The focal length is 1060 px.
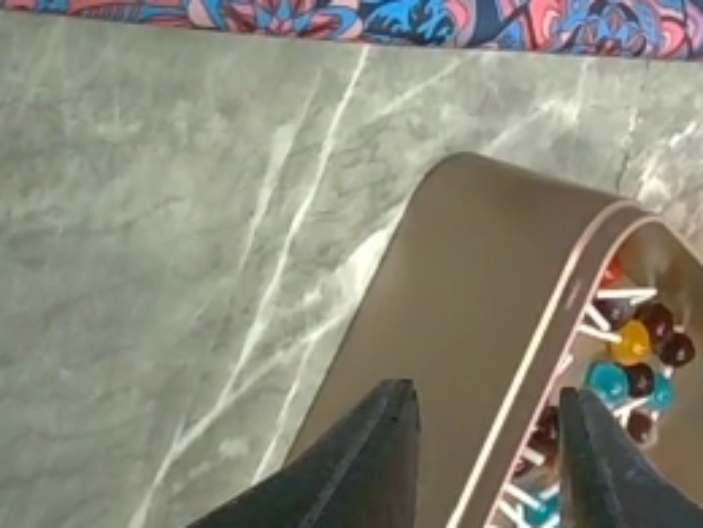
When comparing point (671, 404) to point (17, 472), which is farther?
point (671, 404)

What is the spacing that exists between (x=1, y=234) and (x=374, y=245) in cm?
9.7

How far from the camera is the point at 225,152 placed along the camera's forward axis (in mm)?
232

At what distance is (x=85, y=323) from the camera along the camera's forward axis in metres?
0.221

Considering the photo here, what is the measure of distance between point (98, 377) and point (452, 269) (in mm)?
84

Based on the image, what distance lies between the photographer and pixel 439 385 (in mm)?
248

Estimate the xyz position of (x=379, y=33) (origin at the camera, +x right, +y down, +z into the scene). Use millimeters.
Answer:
(7, -49, 231)

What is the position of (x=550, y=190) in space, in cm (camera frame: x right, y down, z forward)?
(4.8, -1.8, 25.4)

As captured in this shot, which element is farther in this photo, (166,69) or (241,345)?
(241,345)

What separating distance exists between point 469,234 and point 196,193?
6.7cm

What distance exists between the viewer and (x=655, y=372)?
384mm

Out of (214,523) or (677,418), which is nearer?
(214,523)

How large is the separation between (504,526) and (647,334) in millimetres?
83

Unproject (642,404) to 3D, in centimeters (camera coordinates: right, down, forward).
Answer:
(10.8, 5.3, 38.3)

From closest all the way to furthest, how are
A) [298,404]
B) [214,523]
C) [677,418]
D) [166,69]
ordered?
1. [214,523]
2. [166,69]
3. [298,404]
4. [677,418]

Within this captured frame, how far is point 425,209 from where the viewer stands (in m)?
0.269

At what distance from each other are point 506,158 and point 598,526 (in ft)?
0.713

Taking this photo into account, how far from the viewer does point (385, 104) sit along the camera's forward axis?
26.1cm

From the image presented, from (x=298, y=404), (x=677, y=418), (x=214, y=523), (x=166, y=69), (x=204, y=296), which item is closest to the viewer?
(x=214, y=523)

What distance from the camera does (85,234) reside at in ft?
0.705

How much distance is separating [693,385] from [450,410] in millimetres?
191

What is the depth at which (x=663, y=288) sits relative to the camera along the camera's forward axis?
0.360 metres

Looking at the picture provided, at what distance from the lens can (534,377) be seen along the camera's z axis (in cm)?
23.6
